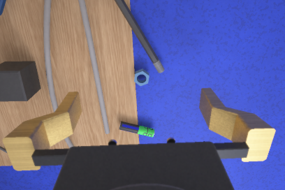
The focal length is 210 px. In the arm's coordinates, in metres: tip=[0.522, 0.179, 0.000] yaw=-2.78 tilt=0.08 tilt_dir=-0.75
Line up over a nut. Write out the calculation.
Nut: at (139, 81)
Going straight down, the gripper lands at: (141, 73)
Gap right in the image ≈ -0.002 m
Gap up in the image ≈ -0.008 m
Image right, in the arm's axes = (cos(yaw), sin(yaw)) = (cos(-2.78), sin(-2.78)) = (-0.935, -0.354)
Image up, in the arm's axes = (-sin(yaw), cos(yaw)) = (0.354, -0.935)
Move = gap right × image right + gap up × image up = -0.002 × (-0.935, -0.354) + (-0.008) × (0.354, -0.935) = (-0.001, 0.008) m
Target = tip + move = (0.522, 0.179) + (-0.001, 0.008) = (0.521, 0.187) m
Length of the move = √((-0.001)² + 0.008²) = 0.008 m
Already lined up (within 0.02 m)? 0.008 < 0.02, so yes
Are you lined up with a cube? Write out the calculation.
Cube: at (13, 81)
Going straight down, the gripper lands at: (141, 73)
Gap right in the image ≈ -0.127 m
Gap up in the image ≈ 0.007 m, after correcting for the viewing angle (in raw pixels, the point is below the landing spot)
Image right, in the arm's axes = (cos(yaw), sin(yaw)) = (cos(-2.78), sin(-2.78)) = (-0.935, -0.354)
Image up, in the arm's axes = (-sin(yaw), cos(yaw)) = (0.354, -0.935)
Move = gap right × image right + gap up × image up = -0.127 × (-0.935, -0.354) + 0.007 × (0.354, -0.935) = (0.121, 0.038) m
Target = tip + move = (0.522, 0.179) + (0.121, 0.038) = (0.643, 0.217) m
Length of the move = √(0.121² + 0.038²) = 0.127 m
Lined up (within 0.02 m)? 0.127 ≥ 0.02, so no
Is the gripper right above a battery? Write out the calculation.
Battery: at (136, 129)
Going straight down, the gripper lands at: (141, 73)
Gap right in the image ≈ -0.008 m
Gap up in the image ≈ -0.070 m
Image right, in the arm's axes = (cos(yaw), sin(yaw)) = (cos(-2.78), sin(-2.78)) = (-0.935, -0.354)
Image up, in the arm's axes = (-sin(yaw), cos(yaw)) = (0.354, -0.935)
Move = gap right × image right + gap up × image up = -0.008 × (-0.935, -0.354) + (-0.070) × (0.354, -0.935) = (-0.017, 0.068) m
Target = tip + move = (0.522, 0.179) + (-0.017, 0.068) = (0.505, 0.247) m
Length of the move = √((-0.017)² + 0.068²) = 0.070 m
Lined up (within 0.02 m)? 0.070 ≥ 0.02, so no
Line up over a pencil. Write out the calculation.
Pencil: at (123, 6)
Going straight down, the gripper lands at: (141, 73)
Gap right in the image ≈ -0.017 m
Gap up in the image ≈ 0.075 m
Image right, in the arm's axes = (cos(yaw), sin(yaw)) = (cos(-2.78), sin(-2.78)) = (-0.935, -0.354)
Image up, in the arm's axes = (-sin(yaw), cos(yaw)) = (0.354, -0.935)
Move = gap right × image right + gap up × image up = -0.017 × (-0.935, -0.354) + 0.075 × (0.354, -0.935) = (0.042, -0.064) m
Target = tip + move = (0.522, 0.179) + (0.042, -0.064) = (0.564, 0.115) m
Length of the move = √(0.042² + (-0.064)²) = 0.077 m
Already lined up (within 0.02 m)? 0.077 ≥ 0.02, so no
